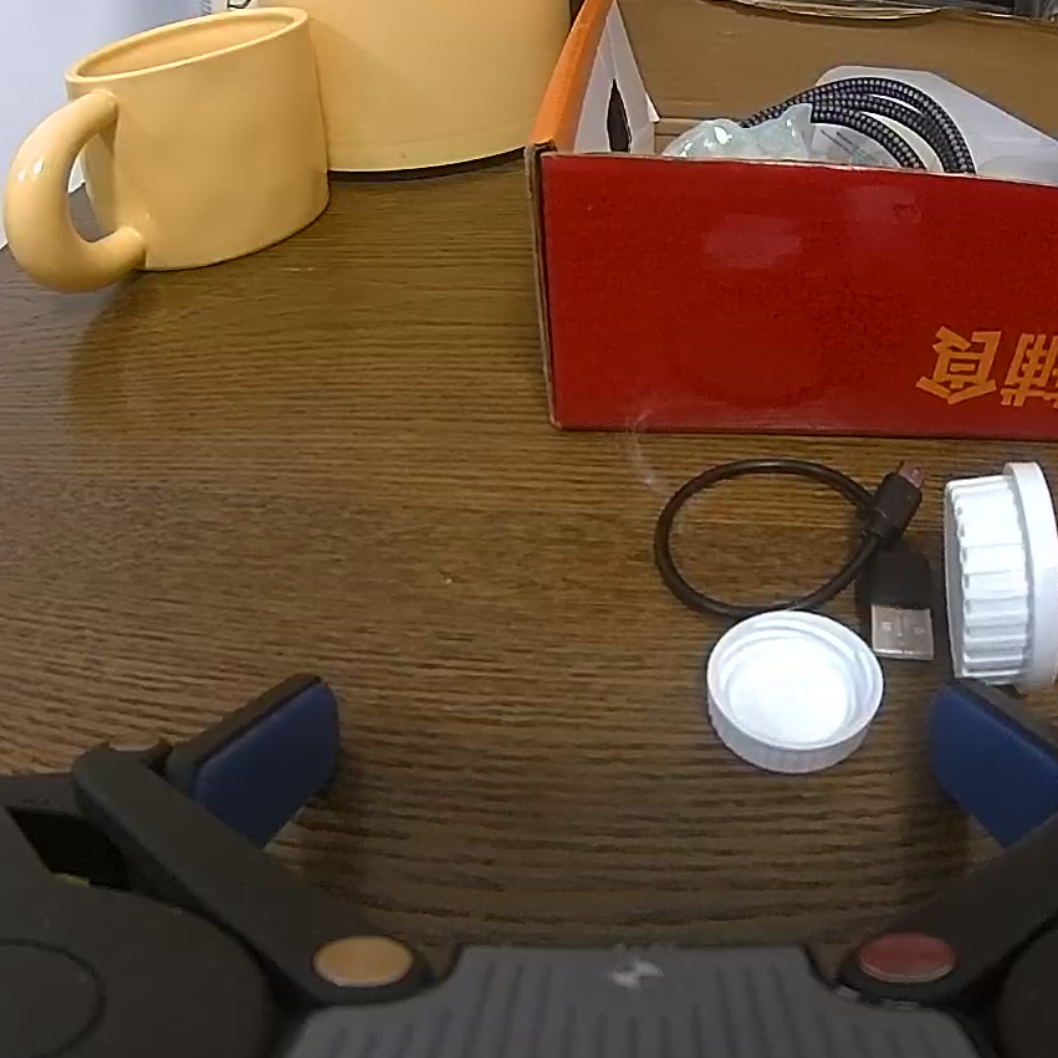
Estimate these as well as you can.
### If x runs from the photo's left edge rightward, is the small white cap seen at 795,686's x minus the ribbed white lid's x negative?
yes

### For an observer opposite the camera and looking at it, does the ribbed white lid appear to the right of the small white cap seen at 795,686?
no

